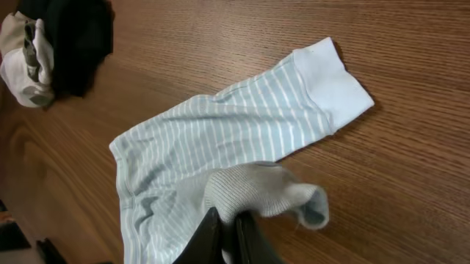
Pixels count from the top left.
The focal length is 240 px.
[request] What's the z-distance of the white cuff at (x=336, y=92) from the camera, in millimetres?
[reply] 191 mm
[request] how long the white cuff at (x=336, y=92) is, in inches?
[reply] 2.8 in
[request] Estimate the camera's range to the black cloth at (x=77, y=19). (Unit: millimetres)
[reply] 351 mm
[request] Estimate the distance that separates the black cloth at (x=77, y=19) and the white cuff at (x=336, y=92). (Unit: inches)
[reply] 14.9 in
